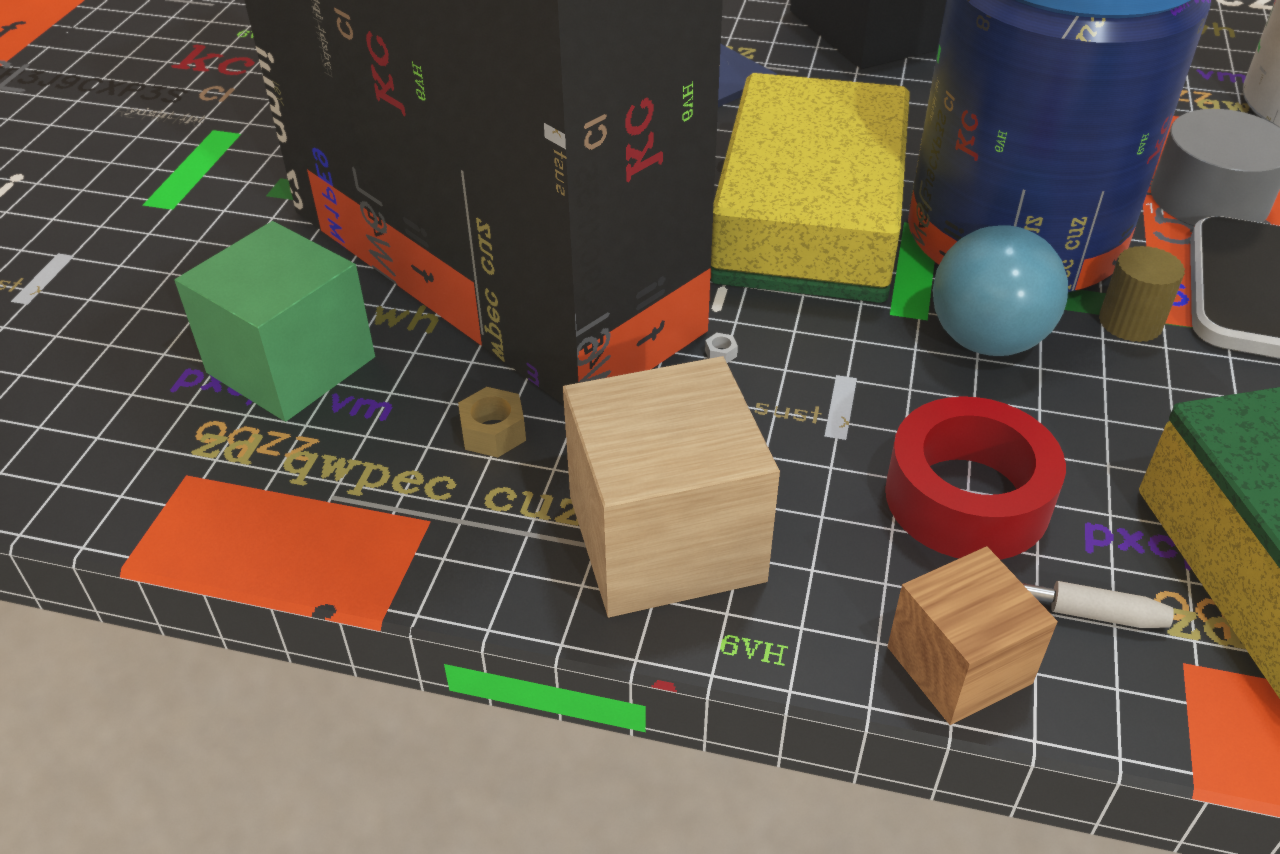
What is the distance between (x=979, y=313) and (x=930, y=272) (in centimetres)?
6.2

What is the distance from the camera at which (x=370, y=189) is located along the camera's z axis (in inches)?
16.30

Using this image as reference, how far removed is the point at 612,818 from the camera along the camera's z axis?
1.051 meters

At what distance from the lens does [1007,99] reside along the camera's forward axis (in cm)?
38.0

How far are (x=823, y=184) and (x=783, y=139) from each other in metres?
0.032

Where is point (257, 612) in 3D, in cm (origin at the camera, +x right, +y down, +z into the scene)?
(-10.8, 5.2, 34.1)

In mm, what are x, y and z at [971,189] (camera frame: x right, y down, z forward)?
(112, -80, 408)

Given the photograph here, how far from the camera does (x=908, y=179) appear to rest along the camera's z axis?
0.486 m

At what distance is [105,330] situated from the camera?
42.1 cm

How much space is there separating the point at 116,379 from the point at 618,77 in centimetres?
20.3

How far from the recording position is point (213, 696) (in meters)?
1.141

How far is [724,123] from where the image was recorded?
0.518 m

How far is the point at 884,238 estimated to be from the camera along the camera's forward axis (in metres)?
0.410

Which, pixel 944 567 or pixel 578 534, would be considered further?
pixel 578 534

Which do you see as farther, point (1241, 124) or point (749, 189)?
point (1241, 124)

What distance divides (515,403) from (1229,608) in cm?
21.2

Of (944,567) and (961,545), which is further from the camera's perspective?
(961,545)
